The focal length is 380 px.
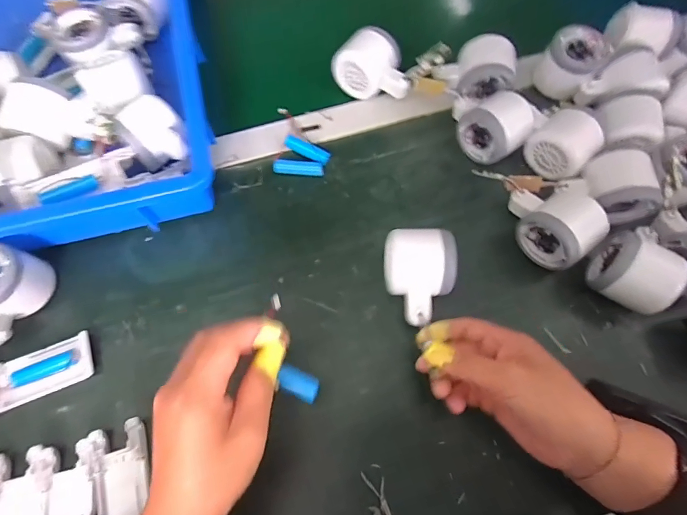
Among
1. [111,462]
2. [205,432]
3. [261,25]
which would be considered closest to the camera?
[205,432]

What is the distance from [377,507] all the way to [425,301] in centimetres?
16.8

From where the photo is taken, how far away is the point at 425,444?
0.32m

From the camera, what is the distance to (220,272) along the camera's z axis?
1.228 ft

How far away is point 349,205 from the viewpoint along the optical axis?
398 millimetres

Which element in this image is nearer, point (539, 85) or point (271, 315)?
point (271, 315)

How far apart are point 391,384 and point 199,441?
6.78 inches

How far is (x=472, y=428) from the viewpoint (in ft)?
1.06

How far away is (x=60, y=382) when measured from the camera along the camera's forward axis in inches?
12.88

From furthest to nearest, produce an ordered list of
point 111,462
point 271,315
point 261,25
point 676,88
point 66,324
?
1. point 261,25
2. point 676,88
3. point 66,324
4. point 111,462
5. point 271,315

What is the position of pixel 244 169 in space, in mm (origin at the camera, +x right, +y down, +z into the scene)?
(-108, -96, 414)

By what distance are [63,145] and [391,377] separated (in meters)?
0.39

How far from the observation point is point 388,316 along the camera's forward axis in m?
0.36

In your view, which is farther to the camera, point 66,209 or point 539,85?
point 539,85

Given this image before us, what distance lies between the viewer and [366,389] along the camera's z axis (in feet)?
1.09

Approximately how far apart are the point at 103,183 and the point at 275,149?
0.17 metres

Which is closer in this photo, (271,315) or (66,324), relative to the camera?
(271,315)

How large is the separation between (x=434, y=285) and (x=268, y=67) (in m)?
0.52

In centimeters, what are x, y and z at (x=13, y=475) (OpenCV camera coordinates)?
(-26.3, 17.4, 30.3)

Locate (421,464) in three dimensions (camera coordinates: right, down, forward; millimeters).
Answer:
(64, 170, 313)

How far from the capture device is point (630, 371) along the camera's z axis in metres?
0.34

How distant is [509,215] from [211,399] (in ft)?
1.04

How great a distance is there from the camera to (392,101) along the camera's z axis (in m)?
0.44
